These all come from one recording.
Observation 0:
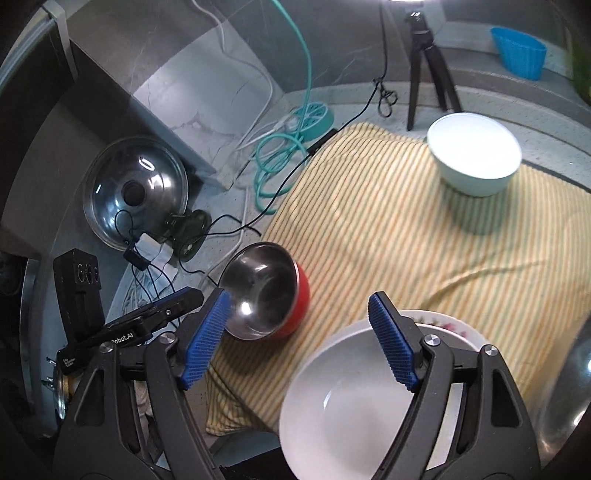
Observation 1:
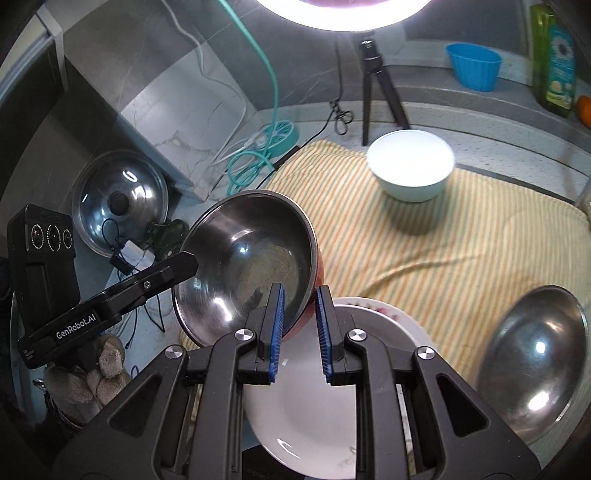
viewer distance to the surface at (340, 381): 7 centimeters
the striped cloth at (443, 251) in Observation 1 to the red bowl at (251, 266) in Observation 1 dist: 21 centimeters
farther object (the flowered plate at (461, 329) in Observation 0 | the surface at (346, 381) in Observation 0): The surface at (346, 381) in Observation 0
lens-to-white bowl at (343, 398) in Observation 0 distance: 16 centimeters
